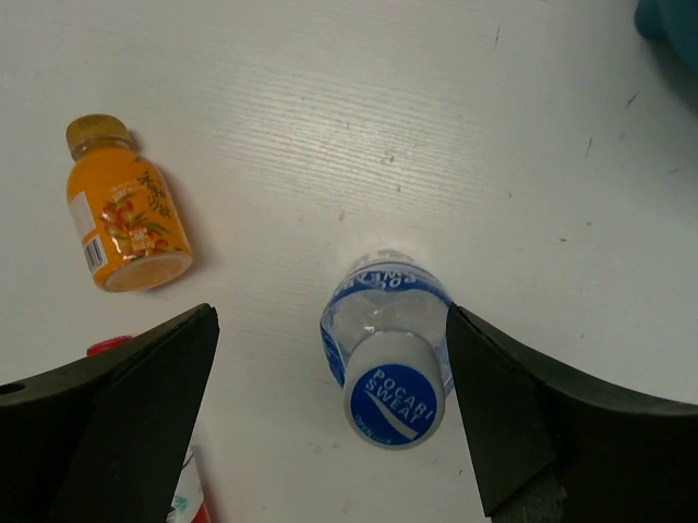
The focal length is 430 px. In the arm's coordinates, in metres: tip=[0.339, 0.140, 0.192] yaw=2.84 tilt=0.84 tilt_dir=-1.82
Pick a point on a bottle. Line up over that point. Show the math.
Bottle: at (136, 250)
Where the gripper would land: (334, 310)
Offset right in the image ≈ -0.131 m
Offset up in the image ≈ 0.022 m
Image right, in the arm's axes = (cos(yaw), sin(yaw)) = (cos(2.84), sin(2.84)) = (-0.955, 0.297)
Image up, in the arm's axes = (-sin(yaw), cos(yaw)) = (-0.297, -0.955)
Move = offset right × image right + offset up × image up = -0.131 × (-0.955, 0.297) + 0.022 × (-0.297, -0.955) = (0.119, -0.060) m
Target = tip + move = (0.339, 0.140) + (0.119, -0.060) = (0.458, 0.080) m
Length of the move = √(0.119² + (-0.060)²) = 0.133 m
Already lined up (within 0.02 m)? 0.133 ≥ 0.02, so no
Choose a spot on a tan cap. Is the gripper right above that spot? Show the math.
Tan cap: at (93, 125)
Where the gripper would land: (334, 310)
Offset right in the image ≈ -0.174 m
Offset up in the image ≈ 0.104 m
Image right, in the arm's axes = (cos(yaw), sin(yaw)) = (cos(2.84), sin(2.84)) = (-0.955, 0.297)
Image up, in the arm's axes = (-sin(yaw), cos(yaw)) = (-0.297, -0.955)
Move = offset right × image right + offset up × image up = -0.174 × (-0.955, 0.297) + 0.104 × (-0.297, -0.955) = (0.135, -0.151) m
Target = tip + move = (0.339, 0.140) + (0.135, -0.151) = (0.474, -0.011) m
Length of the move = √(0.135² + (-0.151)²) = 0.203 m
Lined up (within 0.02 m)? 0.203 ≥ 0.02, so no
